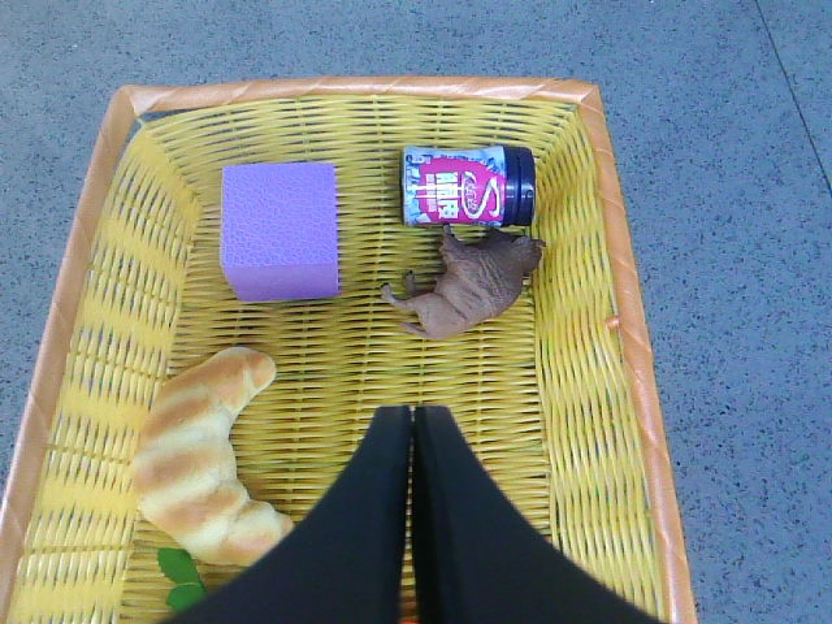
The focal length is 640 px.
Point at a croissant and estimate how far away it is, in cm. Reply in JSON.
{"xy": [191, 493], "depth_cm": 30.8}
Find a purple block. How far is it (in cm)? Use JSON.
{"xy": [278, 246], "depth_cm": 33.7}
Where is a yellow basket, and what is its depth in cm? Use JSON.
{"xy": [547, 386], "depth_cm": 36.2}
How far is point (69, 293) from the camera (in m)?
0.322
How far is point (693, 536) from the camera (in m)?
0.345
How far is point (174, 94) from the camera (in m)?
0.376
